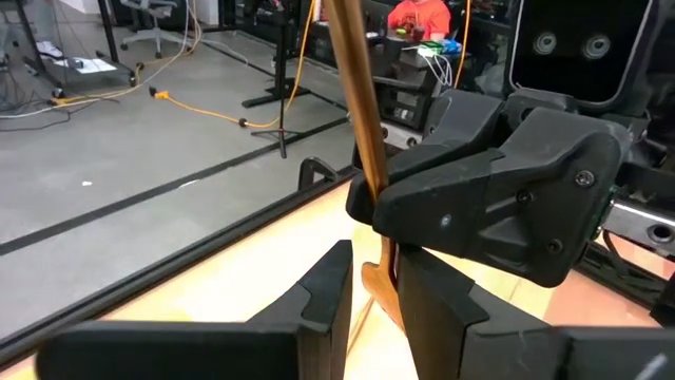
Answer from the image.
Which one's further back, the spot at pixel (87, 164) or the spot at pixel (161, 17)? My answer is the spot at pixel (161, 17).
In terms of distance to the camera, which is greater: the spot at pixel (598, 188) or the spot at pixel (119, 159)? The spot at pixel (119, 159) is further away.
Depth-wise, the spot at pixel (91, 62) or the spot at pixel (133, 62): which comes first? The spot at pixel (91, 62) sits closer.
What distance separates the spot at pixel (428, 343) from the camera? Close to 8 cm.
